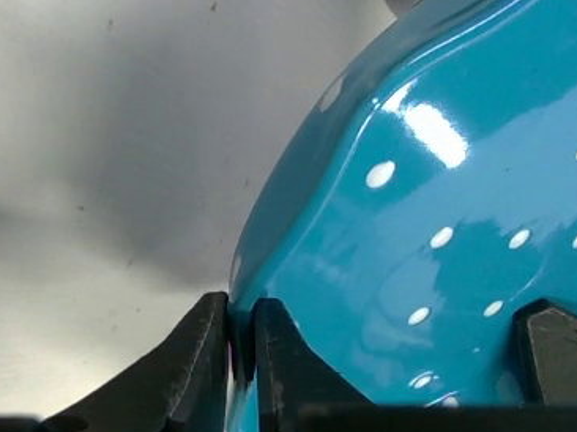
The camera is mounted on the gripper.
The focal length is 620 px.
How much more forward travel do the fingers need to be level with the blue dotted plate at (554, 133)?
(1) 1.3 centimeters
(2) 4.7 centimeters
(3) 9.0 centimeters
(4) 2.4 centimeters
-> 2
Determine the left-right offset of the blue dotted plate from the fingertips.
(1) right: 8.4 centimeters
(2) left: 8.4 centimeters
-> 1
